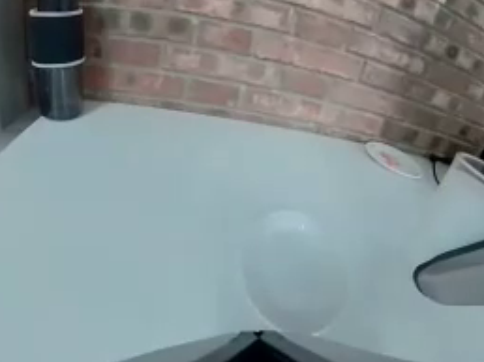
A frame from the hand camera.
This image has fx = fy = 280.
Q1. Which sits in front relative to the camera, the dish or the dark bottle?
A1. The dish, it seems.

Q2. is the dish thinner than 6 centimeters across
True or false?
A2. False.

